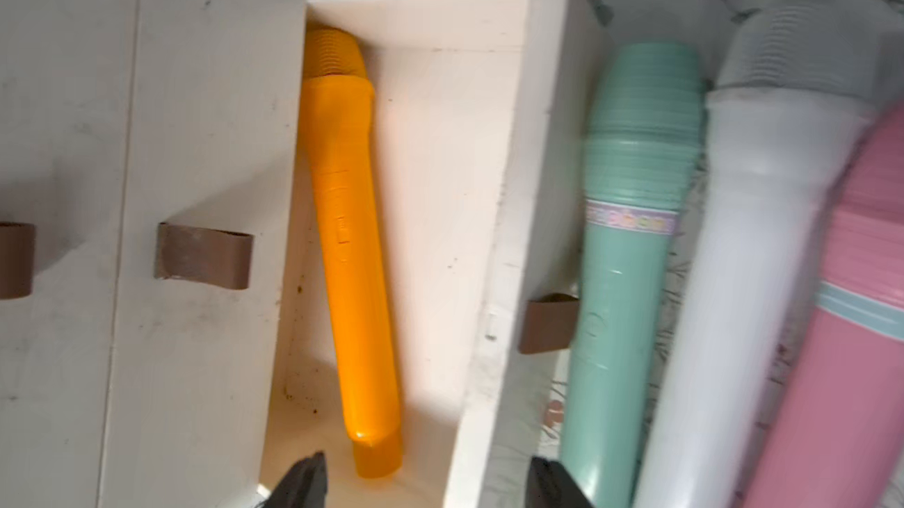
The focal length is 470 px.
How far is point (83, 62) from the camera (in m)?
0.160
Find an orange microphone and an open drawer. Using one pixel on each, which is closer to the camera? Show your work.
Orange microphone: at (348, 242), depth: about 26.1 cm
Open drawer: at (507, 215), depth: about 18.0 cm
Comparison: 18.0 < 26.1
Closer to the camera: open drawer
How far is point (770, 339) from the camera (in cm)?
17.4
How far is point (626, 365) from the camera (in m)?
0.202
